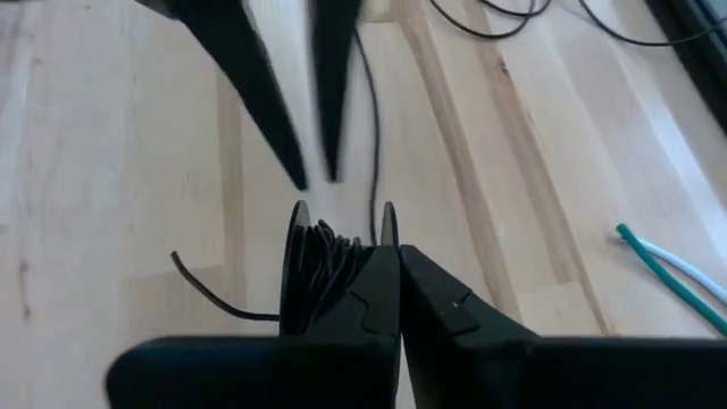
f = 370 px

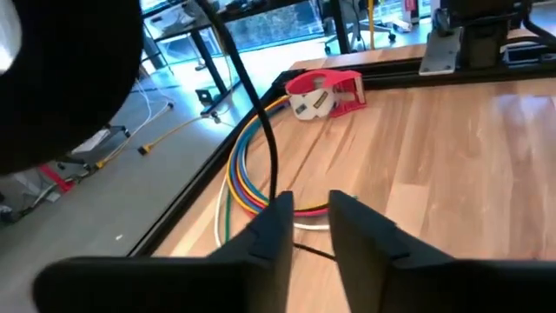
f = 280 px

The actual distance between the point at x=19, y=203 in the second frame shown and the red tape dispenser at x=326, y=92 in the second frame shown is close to 3.211 meters.
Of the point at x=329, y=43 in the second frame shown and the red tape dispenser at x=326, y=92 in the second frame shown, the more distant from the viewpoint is the point at x=329, y=43 in the second frame shown.
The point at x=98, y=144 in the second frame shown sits 2.753 meters from the camera.
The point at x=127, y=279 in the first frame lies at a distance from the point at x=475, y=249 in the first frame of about 0.159 meters.
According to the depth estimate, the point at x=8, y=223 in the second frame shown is 2.348 meters from the camera.
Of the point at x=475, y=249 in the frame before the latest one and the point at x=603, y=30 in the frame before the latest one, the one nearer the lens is the point at x=475, y=249 in the frame before the latest one.
